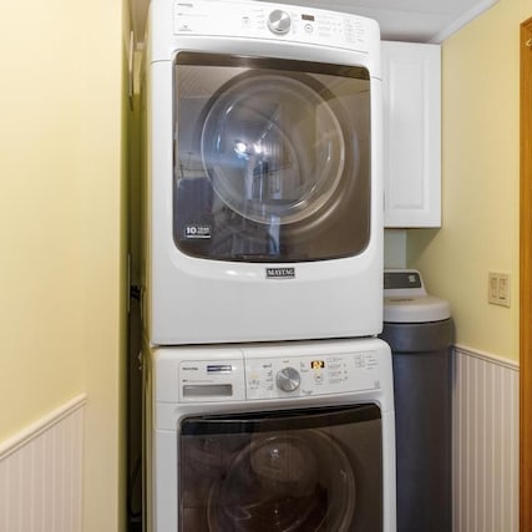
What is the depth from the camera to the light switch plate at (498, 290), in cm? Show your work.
Edge pixels: (499, 272), (499, 306)
Real span parallel to the image plane ≈ 11.7 cm
Span in the image = 306 − 272 = 34 px
Focal length ≈ 440 px
Depth = focal length × real span ÷ span in the image = 440 × 11.7 ÷ 34 = 151.4 cm
